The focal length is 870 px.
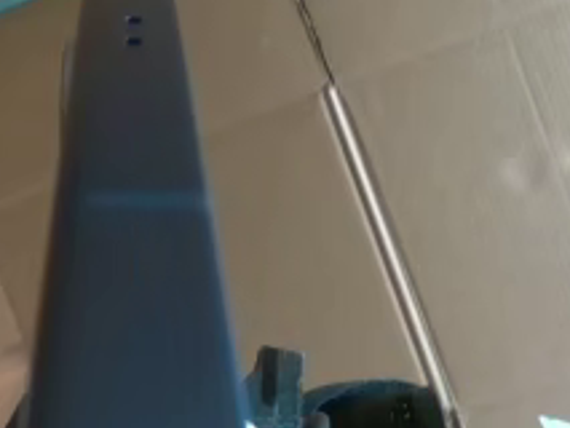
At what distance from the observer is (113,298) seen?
0.245 ft

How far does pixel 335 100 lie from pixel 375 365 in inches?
11.62

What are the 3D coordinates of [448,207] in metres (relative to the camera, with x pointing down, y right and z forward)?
(-0.010, 0.169, 0.980)

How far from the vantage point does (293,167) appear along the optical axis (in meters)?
0.977

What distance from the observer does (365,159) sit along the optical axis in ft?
3.196

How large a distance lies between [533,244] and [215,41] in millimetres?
402

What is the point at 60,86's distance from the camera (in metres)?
0.971

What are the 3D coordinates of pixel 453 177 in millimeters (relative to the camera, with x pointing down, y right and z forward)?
(-41, 175, 975)

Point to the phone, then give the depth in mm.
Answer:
(129, 311), 73 mm

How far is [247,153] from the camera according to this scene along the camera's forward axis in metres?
0.976

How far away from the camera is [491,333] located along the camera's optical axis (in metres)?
0.999

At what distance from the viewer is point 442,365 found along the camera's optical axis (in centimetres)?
100.7

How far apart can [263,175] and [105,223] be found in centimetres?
89.9

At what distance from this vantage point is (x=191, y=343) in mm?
72

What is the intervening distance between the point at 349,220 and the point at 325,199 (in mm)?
35
